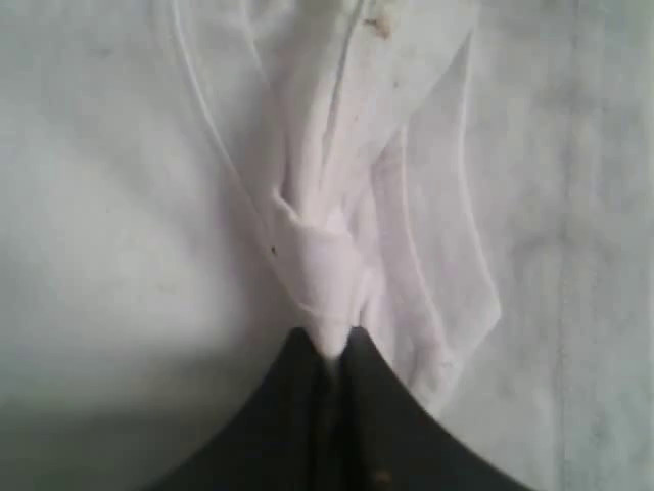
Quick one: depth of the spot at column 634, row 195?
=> around 5.4 inches
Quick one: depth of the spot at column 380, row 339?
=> around 5.2 inches
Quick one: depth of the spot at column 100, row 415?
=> around 5.1 inches
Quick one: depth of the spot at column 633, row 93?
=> around 5.6 inches
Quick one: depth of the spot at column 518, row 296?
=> around 5.4 inches
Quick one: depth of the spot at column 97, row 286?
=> around 5.2 inches
